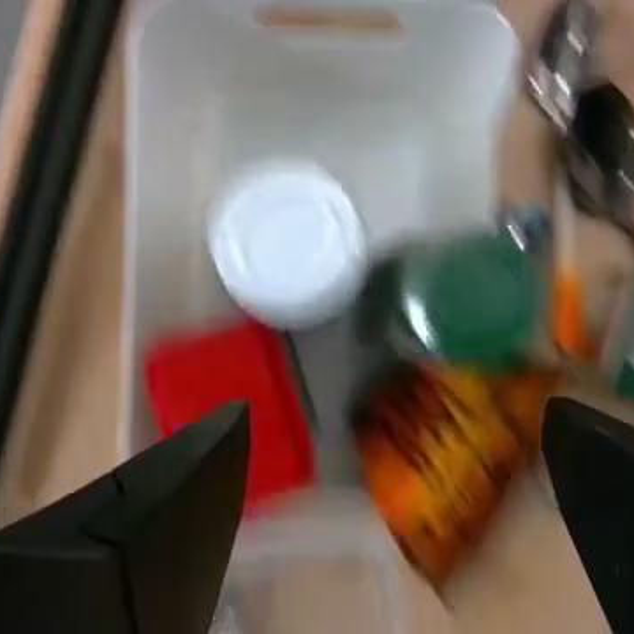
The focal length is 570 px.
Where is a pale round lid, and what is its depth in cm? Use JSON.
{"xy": [289, 252], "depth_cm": 16.6}
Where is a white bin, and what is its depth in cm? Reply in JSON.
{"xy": [367, 90], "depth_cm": 28.1}
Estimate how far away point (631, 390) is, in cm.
25.8
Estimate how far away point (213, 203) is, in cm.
27.6
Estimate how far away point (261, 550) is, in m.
0.279
